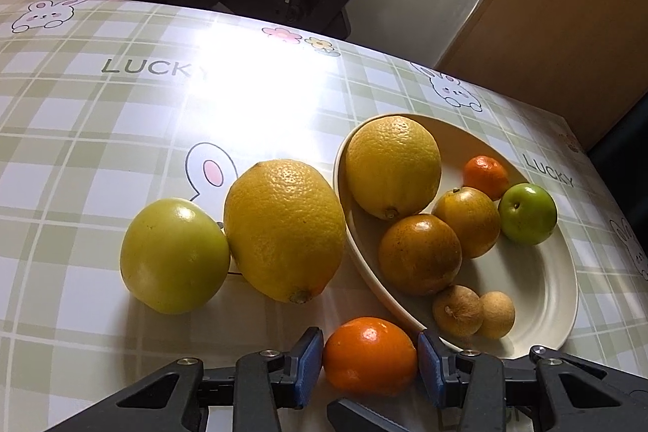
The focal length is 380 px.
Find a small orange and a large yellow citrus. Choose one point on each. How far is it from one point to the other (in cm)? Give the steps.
Small orange: pixel (370, 356), depth ≈ 13.6 cm
Large yellow citrus: pixel (392, 165), depth ≈ 19.1 cm
Offset across the image ≈ 8.4 cm
Depth offset = 19.1 − 13.6 = 5.5 cm
Total distance = √(offset across the image² + depth offset²) = √(8.4² + 5.5²) = 10.0 cm
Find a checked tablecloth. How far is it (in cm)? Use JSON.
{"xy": [75, 110], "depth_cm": 17.6}
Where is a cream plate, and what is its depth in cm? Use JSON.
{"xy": [552, 306], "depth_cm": 24.3}
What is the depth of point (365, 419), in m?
0.129
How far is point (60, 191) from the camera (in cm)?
14.9
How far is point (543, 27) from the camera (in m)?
0.467
